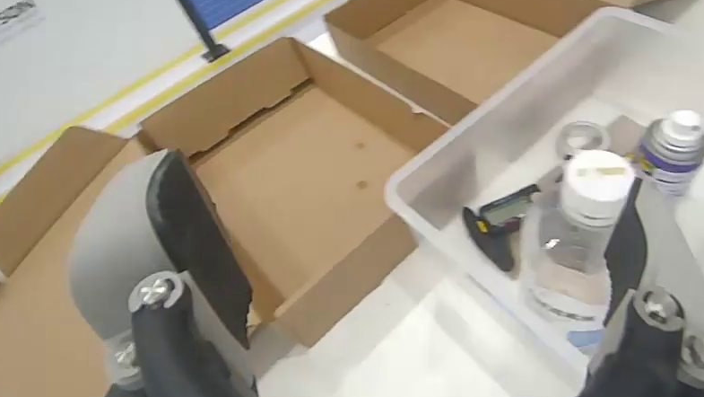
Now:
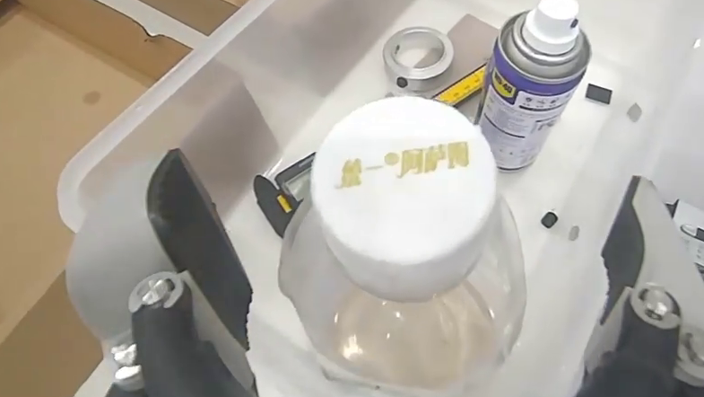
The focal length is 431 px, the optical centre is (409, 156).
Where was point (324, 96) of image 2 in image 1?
[511, 162]
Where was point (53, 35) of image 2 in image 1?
[335, 103]
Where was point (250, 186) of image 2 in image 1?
[459, 213]
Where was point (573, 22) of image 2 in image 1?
[695, 128]
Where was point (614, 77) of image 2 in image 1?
out of view
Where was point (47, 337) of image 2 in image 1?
[350, 270]
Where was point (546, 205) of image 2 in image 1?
hidden
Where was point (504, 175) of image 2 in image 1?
hidden
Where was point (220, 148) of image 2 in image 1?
[452, 183]
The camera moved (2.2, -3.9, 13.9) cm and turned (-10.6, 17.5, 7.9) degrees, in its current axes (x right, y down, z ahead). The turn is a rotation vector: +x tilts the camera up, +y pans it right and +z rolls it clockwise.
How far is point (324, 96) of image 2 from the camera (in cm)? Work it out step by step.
In image 1: (511, 162)
Lens distortion: small
Corrected for the turn = (511, 162) rotated by (10.6, -17.5, -7.9) degrees = (372, 77)
Shift in x = 372 - 324 = 48 px
Pixels from centre = 372 - 409 = -37 px
Depth = (focal length * move right - pixels from centre * move ahead) / shift = (431 * 2.2 - (-37) * 13.9) / 48 = (948.2 - (-514.3)) / 48 = 1462.5 / 48 = 30.5 cm
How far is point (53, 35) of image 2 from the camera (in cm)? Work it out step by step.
In image 1: (335, 103)
Lens distortion: too large to triangulate
Depth by eye ~ 33.4 cm
